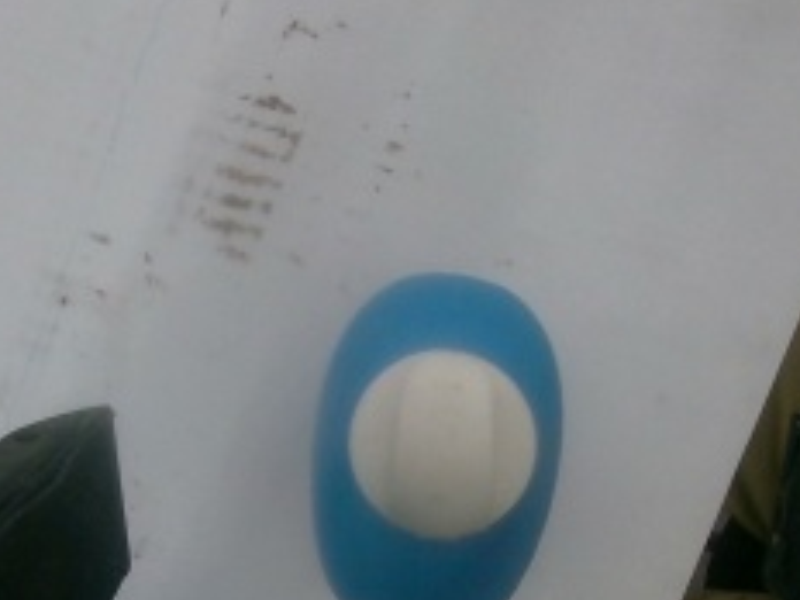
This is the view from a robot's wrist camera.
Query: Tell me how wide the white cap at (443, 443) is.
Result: I'd put it at 32 millimetres.
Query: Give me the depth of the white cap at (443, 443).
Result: Roughly 126 millimetres from the viewpoint.
